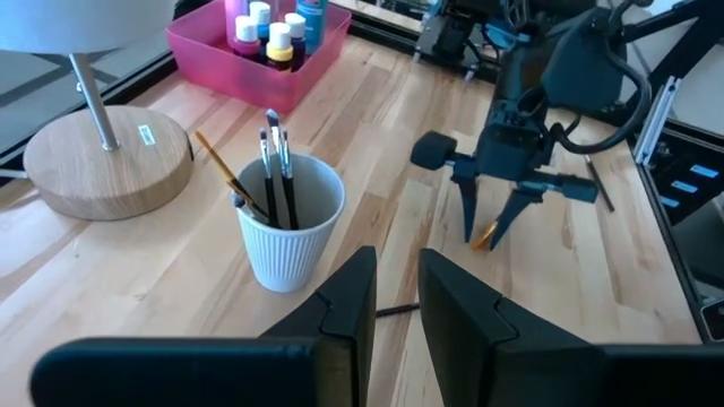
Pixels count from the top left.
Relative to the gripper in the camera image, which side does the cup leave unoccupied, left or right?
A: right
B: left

A

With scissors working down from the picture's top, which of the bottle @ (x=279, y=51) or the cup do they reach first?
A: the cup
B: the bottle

B

